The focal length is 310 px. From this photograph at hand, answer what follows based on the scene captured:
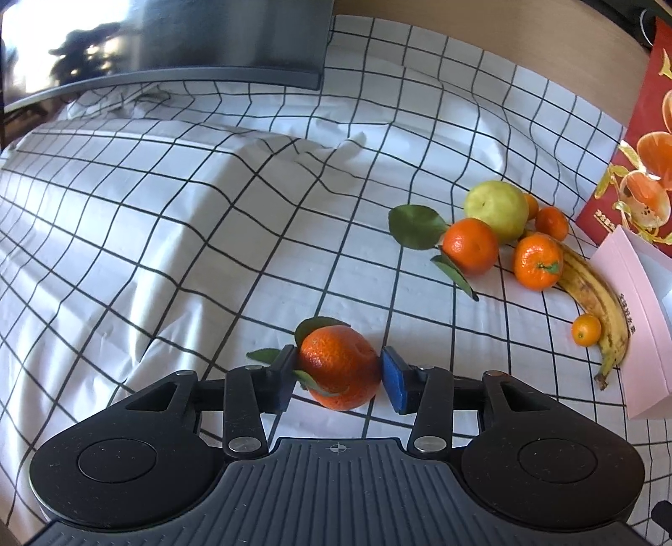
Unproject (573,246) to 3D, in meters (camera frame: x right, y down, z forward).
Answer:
(0.290, -0.038, 0.305)

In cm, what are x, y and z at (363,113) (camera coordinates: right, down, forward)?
(3.1, -18.8, 32.6)

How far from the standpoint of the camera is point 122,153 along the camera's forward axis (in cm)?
23.8

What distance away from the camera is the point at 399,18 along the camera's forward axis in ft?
0.923

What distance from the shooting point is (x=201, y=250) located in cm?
20.6

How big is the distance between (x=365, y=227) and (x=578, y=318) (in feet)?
0.668

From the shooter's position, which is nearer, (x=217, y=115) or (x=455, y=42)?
(x=455, y=42)

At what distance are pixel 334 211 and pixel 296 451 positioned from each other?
0.233m

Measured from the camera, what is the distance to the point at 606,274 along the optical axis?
0.822ft

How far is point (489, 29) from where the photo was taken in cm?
25.7

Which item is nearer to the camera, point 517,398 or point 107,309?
point 517,398

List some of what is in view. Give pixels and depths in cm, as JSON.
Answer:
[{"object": "leafy tangerine", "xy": [340, 366], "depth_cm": 12.9}, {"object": "checked cloth", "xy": [189, 252], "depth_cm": 19.7}]

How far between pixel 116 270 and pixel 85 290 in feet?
0.101

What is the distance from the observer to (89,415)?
0.420ft

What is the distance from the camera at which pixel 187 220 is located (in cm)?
19.9

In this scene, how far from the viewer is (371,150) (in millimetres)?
316

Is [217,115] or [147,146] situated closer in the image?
[147,146]

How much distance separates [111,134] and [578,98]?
56.6 cm
